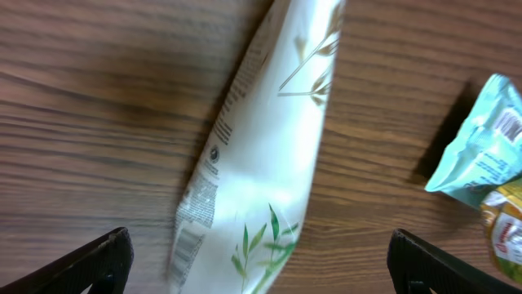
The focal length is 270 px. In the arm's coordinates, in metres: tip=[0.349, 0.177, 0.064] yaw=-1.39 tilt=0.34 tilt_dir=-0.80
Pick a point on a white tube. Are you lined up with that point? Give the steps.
White tube: pixel (241, 209)
Going straight down, the gripper lands at: (240, 206)
Gap right in the image ≈ 0.001 m
Gap up in the image ≈ -0.002 m
Image right, in the arm's axes = (cos(yaw), sin(yaw)) = (cos(-1.39), sin(-1.39)) = (0.180, -0.984)
Image up, in the arm's axes = (-sin(yaw), cos(yaw)) = (0.984, 0.180)
Move = gap right × image right + gap up × image up = 0.001 × (0.180, -0.984) + (-0.002) × (0.984, 0.180) = (-0.002, -0.001) m
New position = tip + move = (0.349, 0.177) + (-0.002, -0.001) = (0.347, 0.176) m
Length of the move = √((-0.002)² + (-0.001)²) = 0.002 m
Lined up (within 0.02 m)? 0.002 < 0.02, so yes
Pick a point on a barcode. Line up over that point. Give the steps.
Barcode: pixel (508, 123)
Going straight down, the gripper lands at: (240, 206)
Gap right in the image ≈ 0.189 m
Gap up in the image ≈ 0.029 m
Image right, in the arm's axes = (cos(yaw), sin(yaw)) = (cos(-1.39), sin(-1.39)) = (0.180, -0.984)
Image up, in the arm's axes = (-sin(yaw), cos(yaw)) = (0.984, 0.180)
Move = gap right × image right + gap up × image up = 0.189 × (0.180, -0.984) + 0.029 × (0.984, 0.180) = (0.063, -0.181) m
New position = tip + move = (0.349, 0.177) + (0.063, -0.181) = (0.412, -0.004) m
Length of the move = √(0.063² + (-0.181)²) = 0.192 m
Already lined up (within 0.02 m)? 0.192 ≥ 0.02, so no
